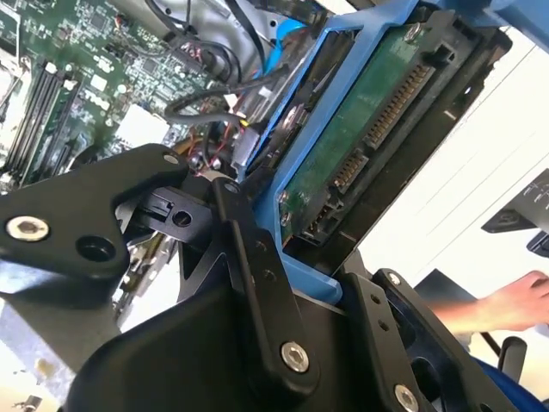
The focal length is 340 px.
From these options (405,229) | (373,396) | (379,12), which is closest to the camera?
(373,396)

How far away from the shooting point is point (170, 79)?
358 mm

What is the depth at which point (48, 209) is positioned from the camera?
6.7cm

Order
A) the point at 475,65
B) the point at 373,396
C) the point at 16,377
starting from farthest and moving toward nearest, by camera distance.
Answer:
the point at 16,377 → the point at 475,65 → the point at 373,396

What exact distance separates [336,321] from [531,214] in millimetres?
572

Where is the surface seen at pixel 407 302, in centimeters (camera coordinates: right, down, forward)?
(4.2, 3.0, 10.7)

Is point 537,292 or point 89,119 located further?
point 537,292

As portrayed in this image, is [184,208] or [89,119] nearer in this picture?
[184,208]

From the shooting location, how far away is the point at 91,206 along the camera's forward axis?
0.073 meters

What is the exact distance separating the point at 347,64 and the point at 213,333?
4.02 inches

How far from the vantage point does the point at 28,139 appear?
37.9cm

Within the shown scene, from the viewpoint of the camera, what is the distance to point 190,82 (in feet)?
1.180

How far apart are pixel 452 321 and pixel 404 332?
2.398 feet

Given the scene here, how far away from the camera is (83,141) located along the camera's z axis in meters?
0.383

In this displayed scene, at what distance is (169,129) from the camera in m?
0.378

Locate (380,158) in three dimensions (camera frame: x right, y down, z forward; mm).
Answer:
(31, -14, 100)

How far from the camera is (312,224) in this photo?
108mm

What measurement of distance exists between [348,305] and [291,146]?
6.9 centimetres

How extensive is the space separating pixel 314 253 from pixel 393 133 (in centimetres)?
4.4

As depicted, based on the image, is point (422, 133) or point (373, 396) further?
point (422, 133)

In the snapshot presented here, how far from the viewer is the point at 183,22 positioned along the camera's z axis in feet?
1.094

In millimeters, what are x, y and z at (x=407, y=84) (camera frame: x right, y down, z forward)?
(38, -34, 95)

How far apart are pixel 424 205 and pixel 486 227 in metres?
0.165
